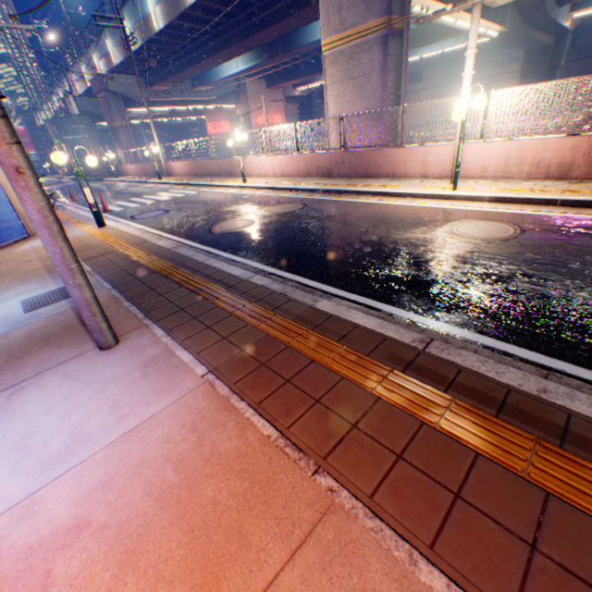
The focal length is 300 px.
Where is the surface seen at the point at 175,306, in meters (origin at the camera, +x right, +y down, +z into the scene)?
(-1.64, 0.14, 4.02)

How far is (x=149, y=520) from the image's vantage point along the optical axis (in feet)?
5.63

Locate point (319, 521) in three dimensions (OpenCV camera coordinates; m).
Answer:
(0.13, 1.23, 1.62)

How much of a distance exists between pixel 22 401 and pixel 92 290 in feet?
3.77

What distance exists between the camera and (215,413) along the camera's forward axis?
7.70 ft

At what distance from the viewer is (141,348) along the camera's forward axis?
3248 millimetres

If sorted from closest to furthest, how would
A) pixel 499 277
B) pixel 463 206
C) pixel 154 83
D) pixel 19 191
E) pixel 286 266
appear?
1. pixel 19 191
2. pixel 499 277
3. pixel 286 266
4. pixel 463 206
5. pixel 154 83

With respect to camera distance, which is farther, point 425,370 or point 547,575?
point 425,370

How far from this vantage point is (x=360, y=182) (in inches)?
440

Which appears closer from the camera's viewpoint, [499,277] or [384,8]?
[499,277]

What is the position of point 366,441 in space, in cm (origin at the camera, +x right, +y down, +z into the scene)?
(48, 98, 199)

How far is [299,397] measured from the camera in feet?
7.84

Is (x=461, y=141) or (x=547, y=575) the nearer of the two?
(x=547, y=575)

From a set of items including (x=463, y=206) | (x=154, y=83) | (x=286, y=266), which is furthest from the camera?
(x=154, y=83)

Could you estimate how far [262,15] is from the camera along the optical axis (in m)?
18.1

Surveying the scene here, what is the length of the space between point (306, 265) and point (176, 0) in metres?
23.6

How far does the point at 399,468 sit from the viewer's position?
1.81m

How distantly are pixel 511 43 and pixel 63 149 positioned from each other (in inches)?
2741

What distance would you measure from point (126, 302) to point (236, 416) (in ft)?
9.66

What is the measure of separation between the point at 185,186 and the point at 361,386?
19224 millimetres

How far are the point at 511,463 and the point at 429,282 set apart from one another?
2832 mm

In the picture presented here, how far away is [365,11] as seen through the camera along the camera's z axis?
10719 millimetres

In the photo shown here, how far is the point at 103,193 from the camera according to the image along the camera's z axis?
802 inches
